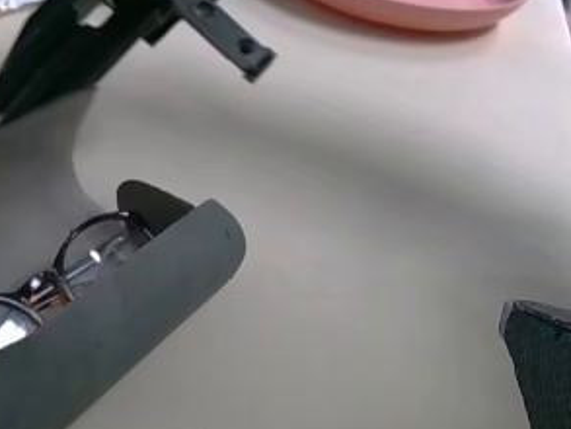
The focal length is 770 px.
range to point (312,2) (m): 0.545
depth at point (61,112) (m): 0.300
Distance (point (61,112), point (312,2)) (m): 0.287
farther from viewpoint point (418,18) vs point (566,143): point (418,18)
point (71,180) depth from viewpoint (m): 0.312
